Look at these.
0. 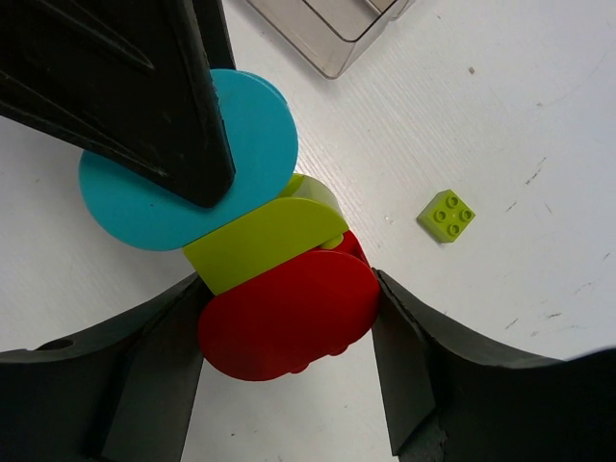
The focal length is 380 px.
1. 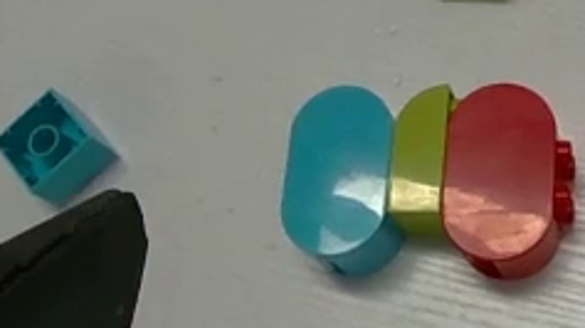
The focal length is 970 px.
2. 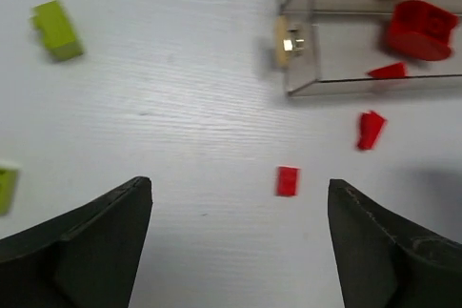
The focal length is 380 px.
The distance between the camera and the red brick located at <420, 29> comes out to 32 cm.
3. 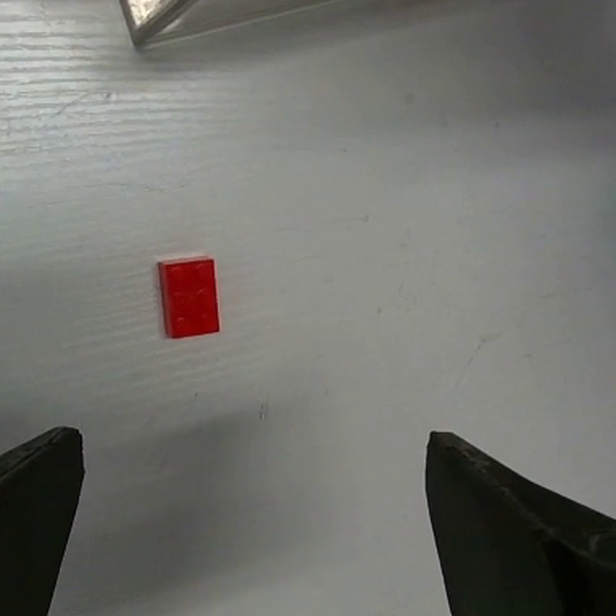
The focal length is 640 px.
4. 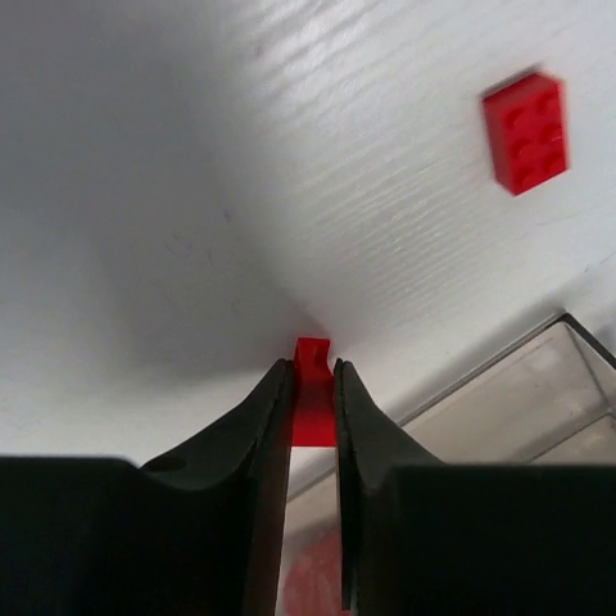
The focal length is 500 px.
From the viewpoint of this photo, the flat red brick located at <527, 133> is 12 cm away.
